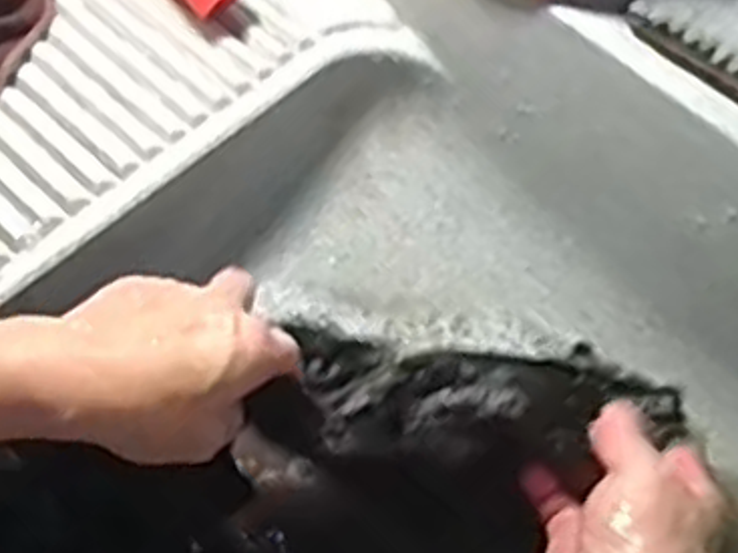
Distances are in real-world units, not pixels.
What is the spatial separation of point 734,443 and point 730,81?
219 millimetres

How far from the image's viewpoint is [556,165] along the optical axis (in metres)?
0.711

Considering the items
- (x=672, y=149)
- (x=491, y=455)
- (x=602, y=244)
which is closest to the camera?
(x=491, y=455)

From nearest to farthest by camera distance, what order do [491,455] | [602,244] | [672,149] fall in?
[491,455] < [672,149] < [602,244]

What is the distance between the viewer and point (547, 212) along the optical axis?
739 millimetres

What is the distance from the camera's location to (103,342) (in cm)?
43.9

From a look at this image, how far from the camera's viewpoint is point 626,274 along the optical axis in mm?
729

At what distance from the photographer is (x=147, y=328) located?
452 mm

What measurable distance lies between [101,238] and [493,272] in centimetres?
27.5

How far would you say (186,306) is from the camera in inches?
18.53

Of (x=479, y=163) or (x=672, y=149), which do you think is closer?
(x=672, y=149)

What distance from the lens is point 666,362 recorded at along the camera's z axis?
0.735 m

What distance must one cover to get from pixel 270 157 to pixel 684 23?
0.225 meters

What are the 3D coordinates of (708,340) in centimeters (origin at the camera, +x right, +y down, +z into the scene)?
(18.4, 3.7, 71.6)

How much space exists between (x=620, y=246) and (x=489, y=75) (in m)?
0.125

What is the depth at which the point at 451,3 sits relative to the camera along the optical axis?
0.696 m

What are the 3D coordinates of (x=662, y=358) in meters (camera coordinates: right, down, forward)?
(0.165, 0.049, 0.736)

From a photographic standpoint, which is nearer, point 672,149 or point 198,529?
point 198,529

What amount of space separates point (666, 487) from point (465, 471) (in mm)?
99

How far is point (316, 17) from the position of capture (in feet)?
2.347

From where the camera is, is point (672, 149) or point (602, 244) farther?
point (602, 244)

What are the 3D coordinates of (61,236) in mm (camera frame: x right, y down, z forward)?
(-153, -20, 563)

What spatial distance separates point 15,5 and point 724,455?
481 mm
